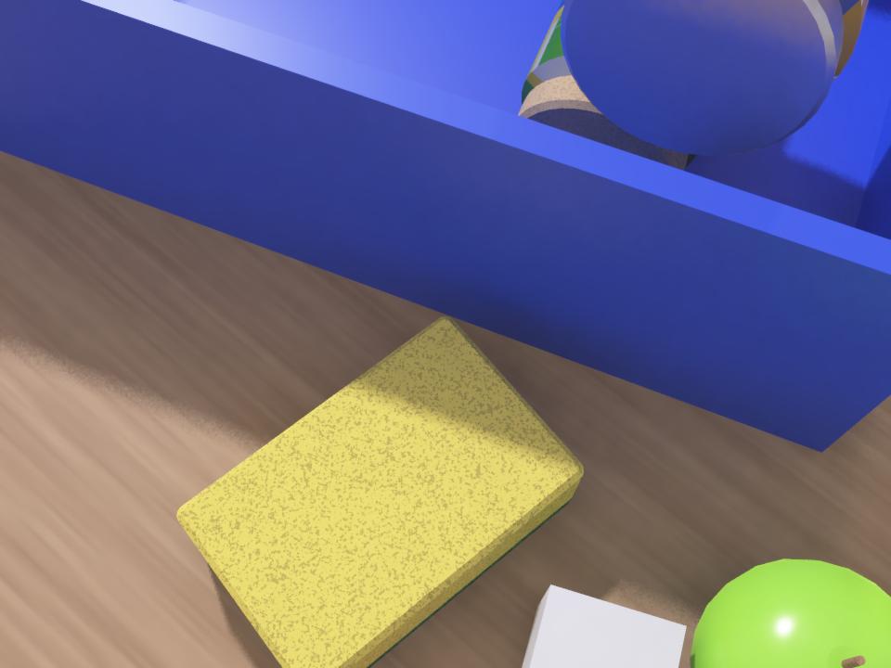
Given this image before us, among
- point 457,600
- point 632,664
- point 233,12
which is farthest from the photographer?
point 233,12

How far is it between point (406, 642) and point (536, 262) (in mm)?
131

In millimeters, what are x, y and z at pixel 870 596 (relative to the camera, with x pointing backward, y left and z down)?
(-286, -120, 74)

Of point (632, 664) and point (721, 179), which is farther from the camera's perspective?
point (721, 179)

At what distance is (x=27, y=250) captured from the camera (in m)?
0.389

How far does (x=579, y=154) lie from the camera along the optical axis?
267 mm

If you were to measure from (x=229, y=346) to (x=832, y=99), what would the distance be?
264mm

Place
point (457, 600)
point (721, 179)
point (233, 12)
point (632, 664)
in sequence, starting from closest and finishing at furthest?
point (632, 664), point (457, 600), point (721, 179), point (233, 12)

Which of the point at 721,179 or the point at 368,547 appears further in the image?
the point at 721,179

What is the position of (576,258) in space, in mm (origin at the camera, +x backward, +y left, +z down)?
(-306, -40, -23)

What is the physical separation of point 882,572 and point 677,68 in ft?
0.612

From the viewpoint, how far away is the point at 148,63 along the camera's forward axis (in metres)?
0.302

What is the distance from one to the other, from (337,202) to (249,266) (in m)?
0.068

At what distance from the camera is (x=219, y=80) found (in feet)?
0.968

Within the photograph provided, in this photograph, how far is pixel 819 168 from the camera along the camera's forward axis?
1.327 ft

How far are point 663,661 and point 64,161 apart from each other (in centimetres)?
28.3

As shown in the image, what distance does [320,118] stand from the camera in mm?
292

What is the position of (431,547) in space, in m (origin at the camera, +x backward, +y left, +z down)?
(-0.309, 0.004, 0.065)

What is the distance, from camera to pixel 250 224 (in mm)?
376

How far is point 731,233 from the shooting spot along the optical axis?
264mm

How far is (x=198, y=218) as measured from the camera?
1.280 feet

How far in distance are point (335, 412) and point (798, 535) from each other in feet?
0.539
